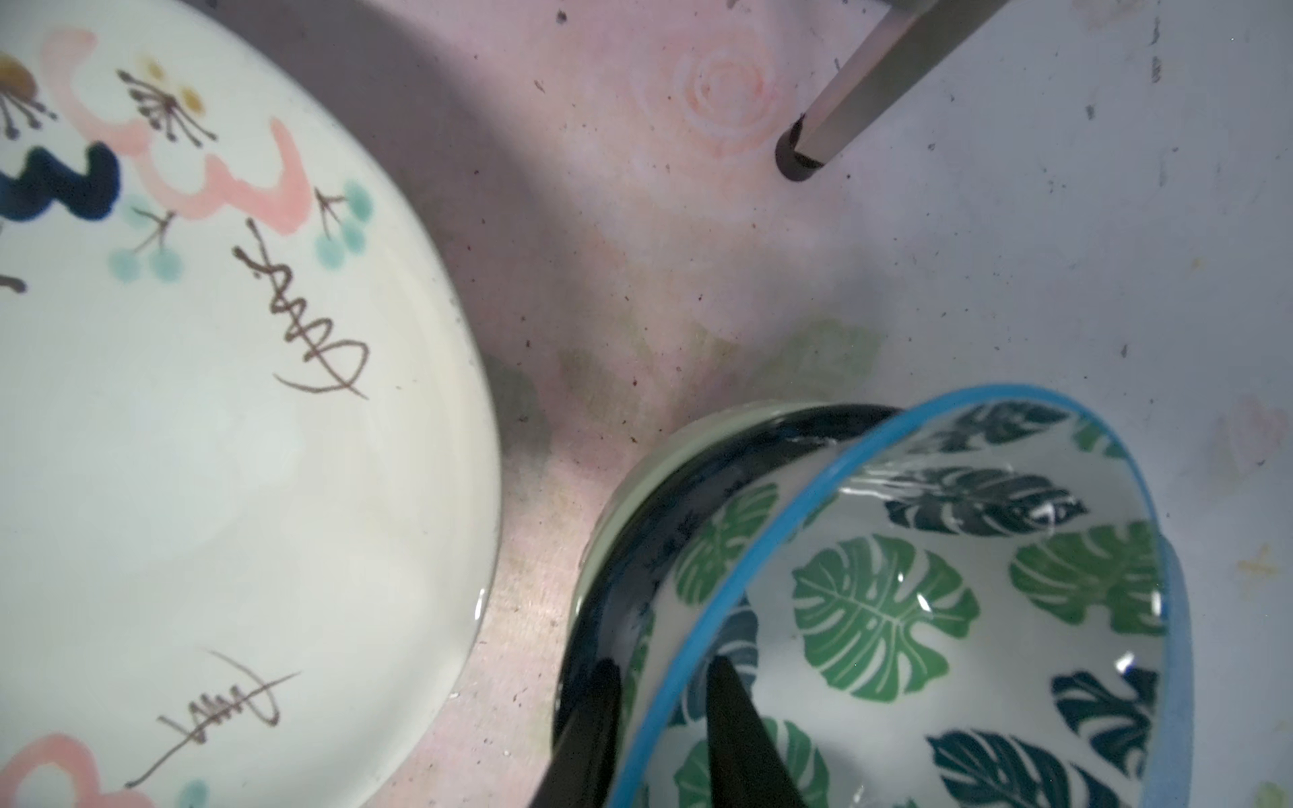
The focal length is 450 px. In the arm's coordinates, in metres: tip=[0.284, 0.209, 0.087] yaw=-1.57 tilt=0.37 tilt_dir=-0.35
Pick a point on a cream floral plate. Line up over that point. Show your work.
Cream floral plate: at (249, 461)
Where the gripper would land: (625, 543)
Error right in the picture ≈ -0.100 m
Error up in the picture ≈ 0.038 m
Picture right, in the arm's axes = (cos(yaw), sin(yaw)) = (cos(-1.57), sin(-1.57)) = (0.001, -1.000)
Picture up, in the arm's axes = (-sin(yaw), cos(yaw)) = (1.000, 0.001)
Move = error right * picture right + error up * picture up = -0.100 * (0.001, -1.000) + 0.038 * (1.000, 0.001) = (0.038, 0.100) m
New position = tip + move = (0.284, 0.209) + (0.038, 0.100) = (0.322, 0.309) m
Distance to move = sqrt(0.038^2 + 0.100^2) = 0.107 m
Lined up before moving (within 0.02 m)? 0.107 >= 0.02, so no
